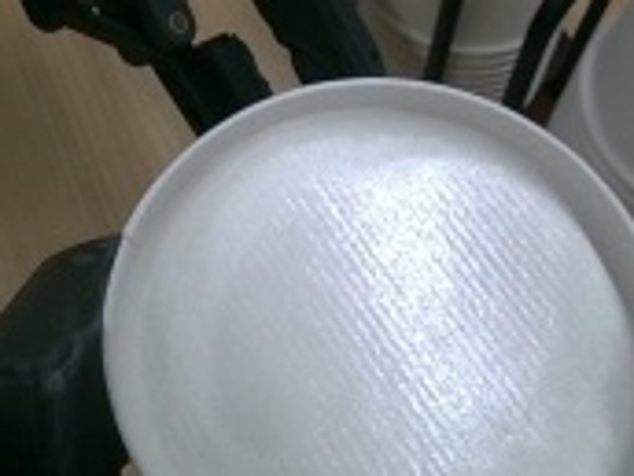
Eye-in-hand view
Give me the depth of the point at [304, 385]. Report lengths in centimetres. A rough figure will do. 8 cm
Give an estimate of the distance between the cup seen at [385, 363] and the point at [628, 38]. Report lengths in centimetres. A rough figure will do. 13 cm
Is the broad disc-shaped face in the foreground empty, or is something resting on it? Empty
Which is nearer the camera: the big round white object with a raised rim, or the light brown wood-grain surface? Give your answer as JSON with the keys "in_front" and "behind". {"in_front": "round white object", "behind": "wood-grain surface"}
is the point at [119, 415] more distant from the lens than the point at [628, 38]
Return a boolean. False
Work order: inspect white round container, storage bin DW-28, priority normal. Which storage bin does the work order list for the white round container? DW-28
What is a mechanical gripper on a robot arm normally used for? Grasping and moving objects
